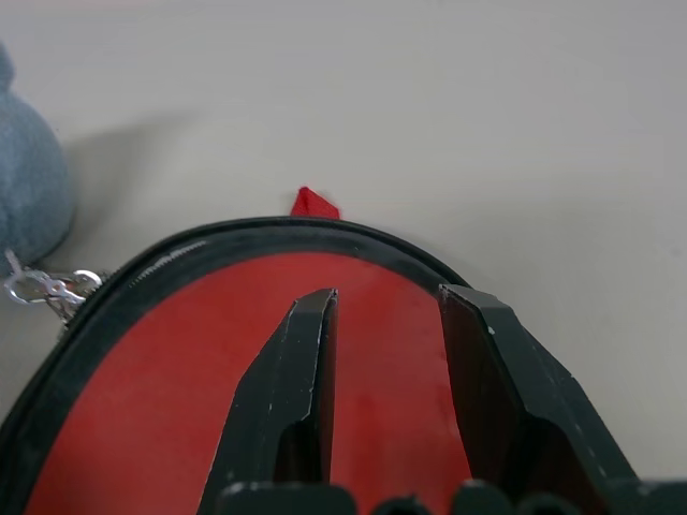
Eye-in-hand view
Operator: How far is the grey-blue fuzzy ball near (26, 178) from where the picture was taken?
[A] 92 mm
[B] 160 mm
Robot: [B]
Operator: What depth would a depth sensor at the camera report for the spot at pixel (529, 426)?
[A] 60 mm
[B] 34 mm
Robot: [A]
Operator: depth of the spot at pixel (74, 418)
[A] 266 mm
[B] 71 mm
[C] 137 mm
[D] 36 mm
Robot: [C]
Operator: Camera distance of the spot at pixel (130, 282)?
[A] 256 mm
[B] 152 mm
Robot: [B]
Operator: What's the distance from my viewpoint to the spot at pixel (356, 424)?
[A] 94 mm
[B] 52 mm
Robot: [A]
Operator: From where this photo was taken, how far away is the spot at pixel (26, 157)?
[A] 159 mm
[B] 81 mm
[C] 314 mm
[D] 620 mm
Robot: [A]
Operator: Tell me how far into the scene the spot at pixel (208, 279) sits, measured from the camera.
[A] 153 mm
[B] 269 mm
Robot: [A]
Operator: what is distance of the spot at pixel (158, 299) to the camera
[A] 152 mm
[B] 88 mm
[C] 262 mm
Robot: [A]
